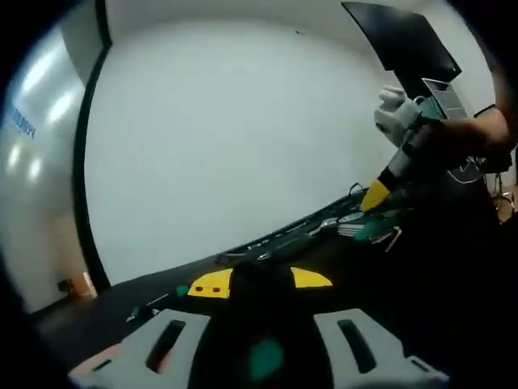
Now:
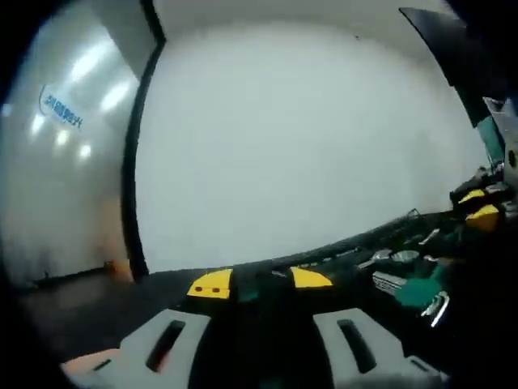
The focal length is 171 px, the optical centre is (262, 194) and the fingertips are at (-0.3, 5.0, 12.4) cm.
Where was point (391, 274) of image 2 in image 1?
[350, 224]
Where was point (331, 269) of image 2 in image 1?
[284, 242]
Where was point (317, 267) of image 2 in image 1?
[271, 243]
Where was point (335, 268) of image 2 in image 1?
[287, 240]
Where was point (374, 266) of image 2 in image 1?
[324, 231]
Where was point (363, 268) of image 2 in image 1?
[312, 236]
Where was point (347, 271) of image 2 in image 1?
[300, 239]
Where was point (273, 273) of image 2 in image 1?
[230, 255]
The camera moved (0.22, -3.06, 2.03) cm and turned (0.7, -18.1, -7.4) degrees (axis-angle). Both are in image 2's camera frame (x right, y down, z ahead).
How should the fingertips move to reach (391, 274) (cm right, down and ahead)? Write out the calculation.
Match in image 1: (350, 224)
Lens distortion: too large to triangulate
Depth ≈ 17.3 cm
Right of the camera ≈ 18.5 cm
Down from the camera ≈ 11.5 cm
From the fingertips = (right, down, depth) - fingertips = (18.5, 11.5, 17.3) - (-0.3, 5.0, 12.4) = (18.8, 6.5, 4.9) cm
Between the fingers? no
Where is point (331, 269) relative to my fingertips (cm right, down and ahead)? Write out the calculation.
Match in image 1: (284, 242)
Lens distortion: too large to triangulate
Depth ≈ 27.2 cm
Right of the camera ≈ 12.6 cm
Down from the camera ≈ 13.7 cm
From the fingertips = (right, down, depth) - fingertips = (12.6, 13.7, 27.2) - (-0.3, 5.0, 12.4) = (12.9, 8.7, 14.8) cm
Between the fingers? no
